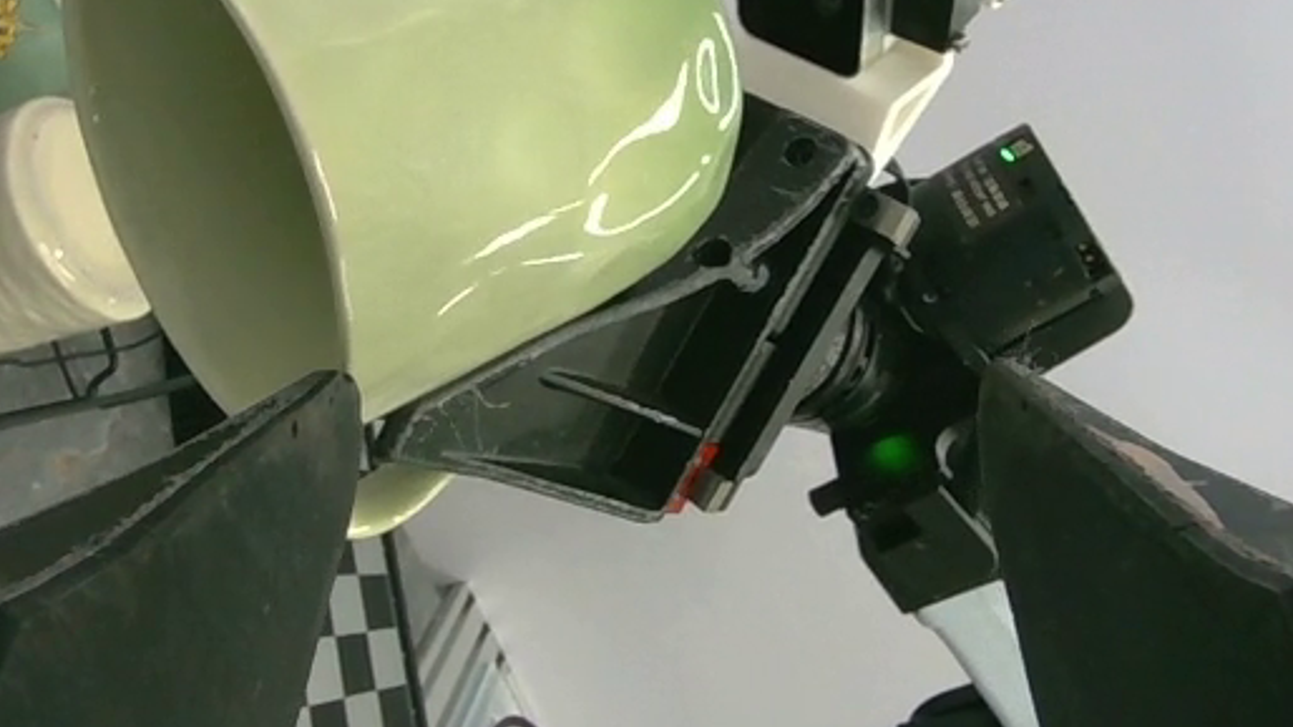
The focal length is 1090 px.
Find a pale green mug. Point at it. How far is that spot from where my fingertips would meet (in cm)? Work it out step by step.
Where the fingertips would meet: pixel (661, 386), depth: about 14.9 cm
Pale green mug: pixel (403, 56), depth: about 14.4 cm
Ahead = object depth - fingertip depth = 14.4 - 14.9 = -0.5 cm
Right of the fingertips: about -3.4 cm
Down from the fingertips: about -4.4 cm
Straight-line distance = sqrt(ahead^2 + right^2 + down^2) = sqrt((-0.5)^2 + (-3.4)^2 + (-4.4)^2) = 5.6 cm
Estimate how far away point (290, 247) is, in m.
0.200
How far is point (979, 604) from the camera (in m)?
0.391
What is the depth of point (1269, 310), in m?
0.756
